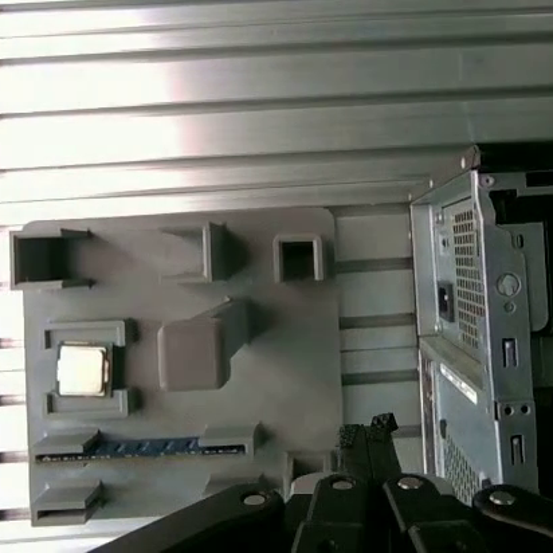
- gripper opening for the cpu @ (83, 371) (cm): 3.5
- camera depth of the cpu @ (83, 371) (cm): 35.4
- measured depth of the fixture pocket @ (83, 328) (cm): 35.8
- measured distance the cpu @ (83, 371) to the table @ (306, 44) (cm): 27.4
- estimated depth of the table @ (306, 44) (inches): 15.1
